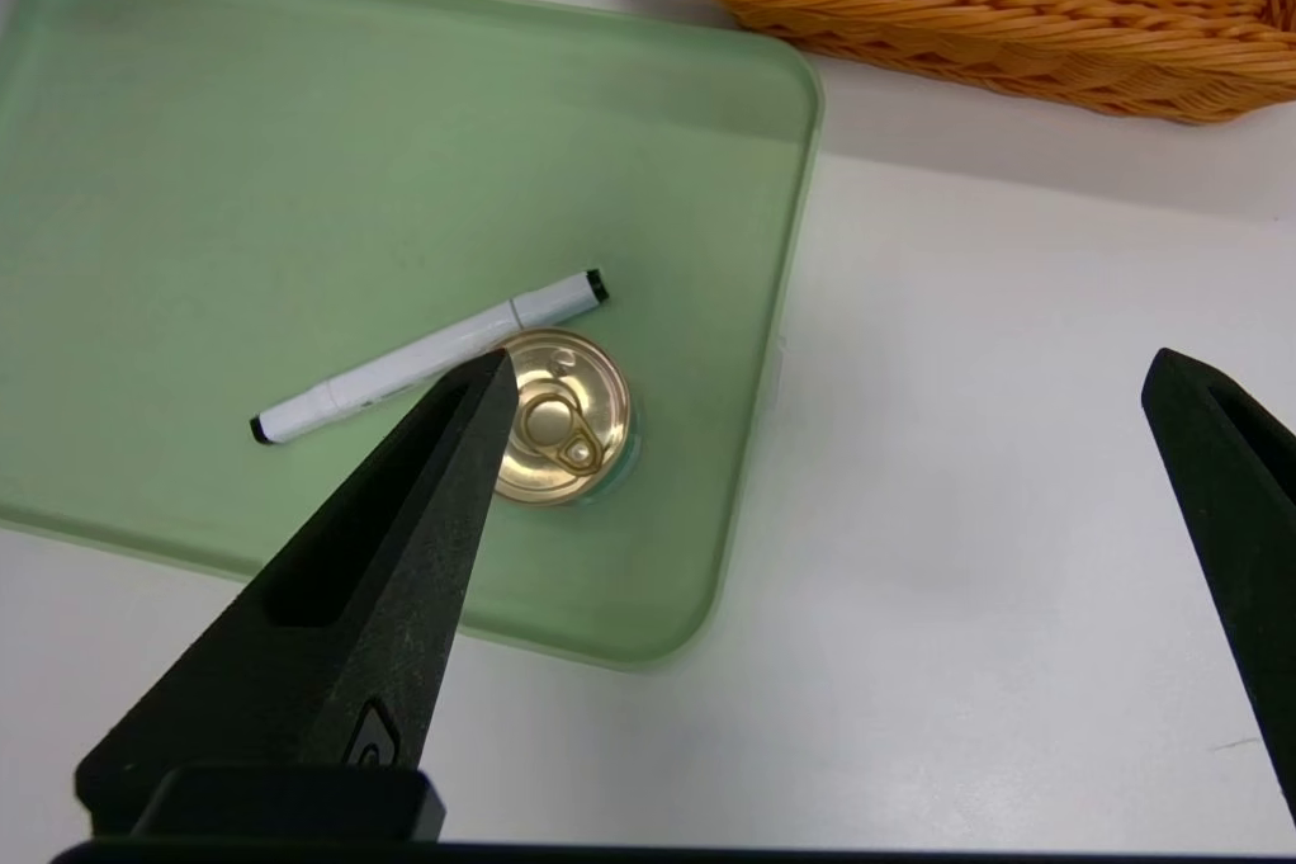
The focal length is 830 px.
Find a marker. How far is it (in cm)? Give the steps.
Pixel: (543, 307)
Opposite edges: (253, 434), (601, 281)
Apparent size = √((601 − 253)² + (434 − 281)²) = 380 px
True size ≈ 15.3 cm
Depth = focal length × true size / apparent size = 830 × 15.3 / 380 = 33.4 cm
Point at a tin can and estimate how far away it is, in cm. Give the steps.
Pixel: (572, 440)
Opposite edges: (565, 504), (571, 333)
Apparent size = √((571 − 565)² + (504 − 333)²) = 171 px
True size ≈ 6.3 cm
Depth = focal length × true size / apparent size = 830 × 6.3 / 171 = 30.6 cm
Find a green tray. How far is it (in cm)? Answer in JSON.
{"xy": [284, 157], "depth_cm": 36.9}
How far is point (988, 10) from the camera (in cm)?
26.8
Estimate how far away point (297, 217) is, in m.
0.362
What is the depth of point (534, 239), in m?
0.354
